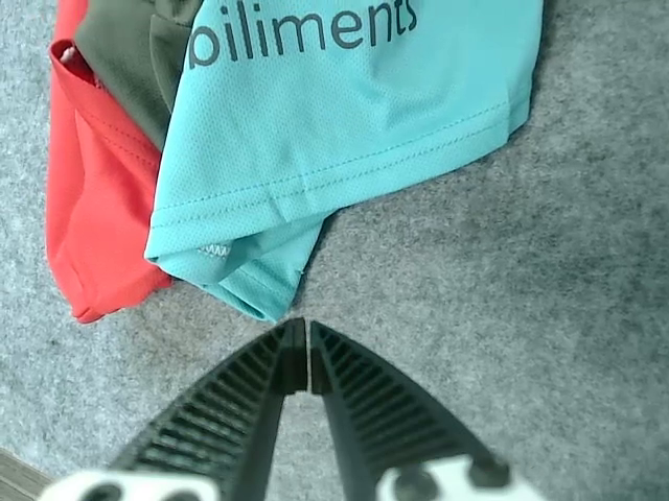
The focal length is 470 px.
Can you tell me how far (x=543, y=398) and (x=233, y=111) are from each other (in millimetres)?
167

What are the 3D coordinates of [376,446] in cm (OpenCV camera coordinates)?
(0.8, 3.6, 8.7)

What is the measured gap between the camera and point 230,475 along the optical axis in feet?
0.260

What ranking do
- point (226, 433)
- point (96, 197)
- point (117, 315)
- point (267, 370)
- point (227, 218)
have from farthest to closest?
point (117, 315)
point (96, 197)
point (227, 218)
point (267, 370)
point (226, 433)

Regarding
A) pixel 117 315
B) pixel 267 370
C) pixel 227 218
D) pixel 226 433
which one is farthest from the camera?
pixel 117 315

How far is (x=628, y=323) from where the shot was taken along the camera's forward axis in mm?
188

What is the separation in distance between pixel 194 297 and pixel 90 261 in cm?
5.5

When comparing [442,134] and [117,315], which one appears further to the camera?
[117,315]

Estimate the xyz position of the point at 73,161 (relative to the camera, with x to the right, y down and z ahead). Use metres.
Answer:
(-0.123, -0.043, 0.226)

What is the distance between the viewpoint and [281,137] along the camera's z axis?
17.0 centimetres

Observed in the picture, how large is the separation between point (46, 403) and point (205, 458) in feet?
0.807

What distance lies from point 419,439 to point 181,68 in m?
0.152

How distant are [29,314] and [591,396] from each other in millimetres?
300

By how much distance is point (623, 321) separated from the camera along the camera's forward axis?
189mm

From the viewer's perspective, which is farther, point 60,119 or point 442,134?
point 60,119

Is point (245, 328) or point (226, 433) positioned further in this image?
point (245, 328)

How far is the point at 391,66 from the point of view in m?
0.174

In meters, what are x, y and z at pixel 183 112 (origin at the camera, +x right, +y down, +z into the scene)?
(-0.050, -0.047, 0.159)

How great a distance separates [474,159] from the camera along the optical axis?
0.187 meters

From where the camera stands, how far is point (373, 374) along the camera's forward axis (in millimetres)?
110

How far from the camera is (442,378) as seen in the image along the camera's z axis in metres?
0.209

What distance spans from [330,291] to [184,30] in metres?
0.125

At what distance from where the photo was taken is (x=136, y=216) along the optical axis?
0.203 metres
